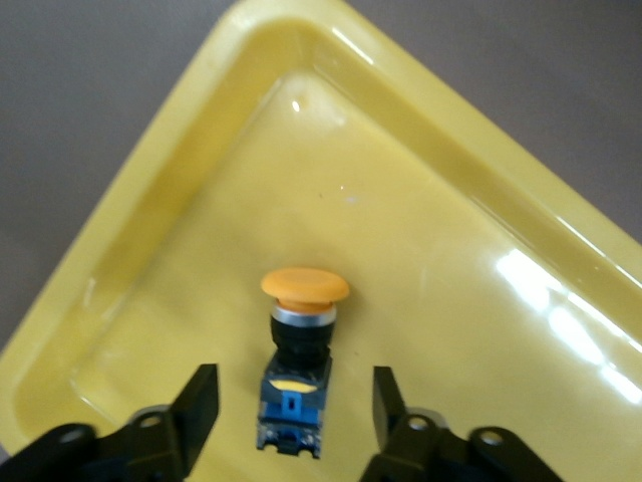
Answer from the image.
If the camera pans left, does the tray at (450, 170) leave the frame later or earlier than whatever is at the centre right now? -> earlier
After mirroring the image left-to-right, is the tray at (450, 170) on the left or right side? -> left
